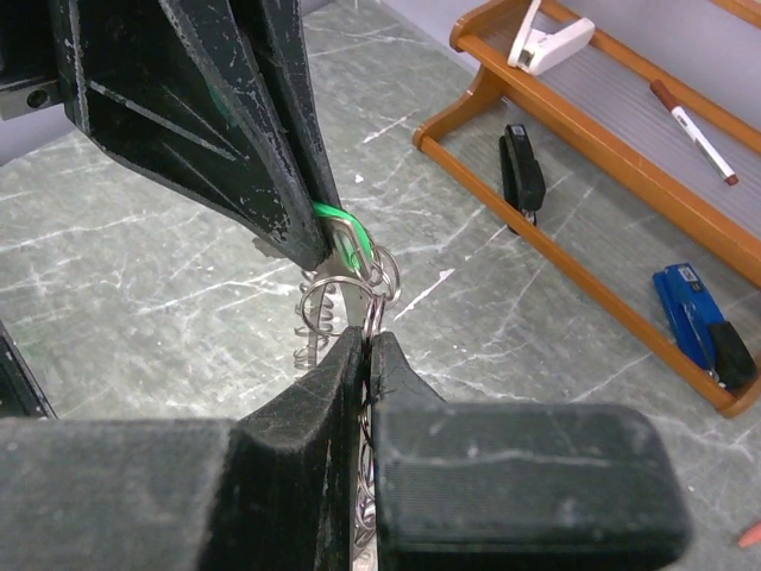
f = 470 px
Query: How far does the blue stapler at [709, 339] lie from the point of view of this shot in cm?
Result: Approximately 49.5 cm
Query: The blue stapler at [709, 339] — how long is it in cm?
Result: Approximately 15.0 cm
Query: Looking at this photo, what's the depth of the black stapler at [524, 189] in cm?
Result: Approximately 55.0 cm
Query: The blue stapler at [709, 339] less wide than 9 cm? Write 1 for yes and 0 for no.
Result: 1
